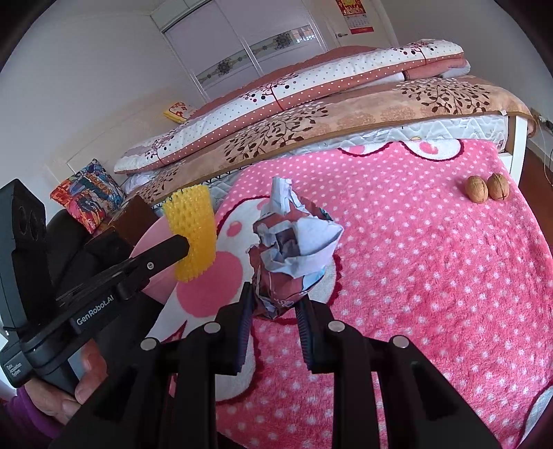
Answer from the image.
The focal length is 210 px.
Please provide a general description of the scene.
A black gripper is positioned over a surface covered with a pink, white-dotted cloth, and a crumpled item is visible at its jaws. Layers of patterned bedding are folded at the back, with pale cupboards behind them. Several other small items lie around the edges of the cloth.

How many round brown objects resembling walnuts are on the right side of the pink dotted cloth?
Two

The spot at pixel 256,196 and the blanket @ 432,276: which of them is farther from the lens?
spot at pixel 256,196

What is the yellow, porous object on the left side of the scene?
A sponge

